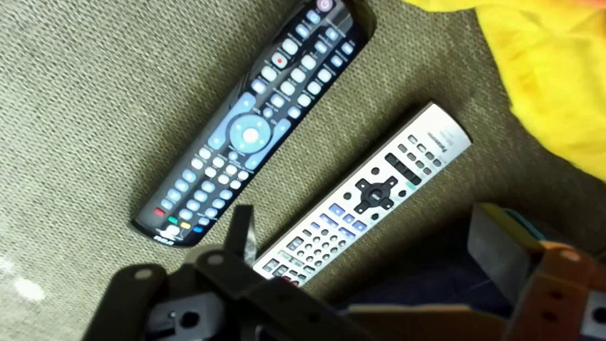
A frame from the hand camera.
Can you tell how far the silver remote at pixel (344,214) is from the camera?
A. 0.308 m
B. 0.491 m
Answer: A
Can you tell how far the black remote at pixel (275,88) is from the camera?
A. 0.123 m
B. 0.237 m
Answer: B
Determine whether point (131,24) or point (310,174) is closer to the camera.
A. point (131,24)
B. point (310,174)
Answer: A
